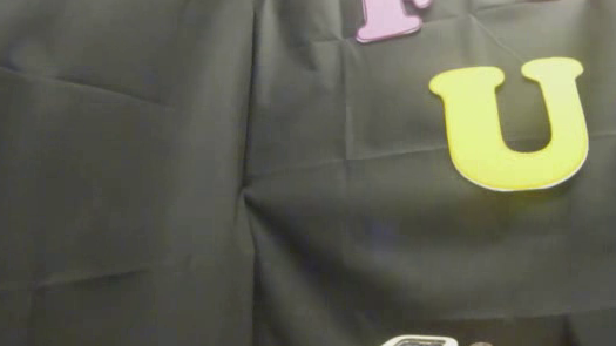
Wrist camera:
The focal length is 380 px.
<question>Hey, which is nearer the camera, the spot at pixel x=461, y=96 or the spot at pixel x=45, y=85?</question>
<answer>The spot at pixel x=45, y=85.</answer>
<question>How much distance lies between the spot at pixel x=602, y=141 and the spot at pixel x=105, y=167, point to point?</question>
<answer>About 101.4 cm.</answer>
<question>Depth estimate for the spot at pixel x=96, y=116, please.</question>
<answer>About 68.6 cm.</answer>
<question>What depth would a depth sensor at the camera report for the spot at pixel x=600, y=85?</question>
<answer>About 63.6 cm.</answer>
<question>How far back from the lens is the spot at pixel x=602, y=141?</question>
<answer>About 60.7 cm.</answer>
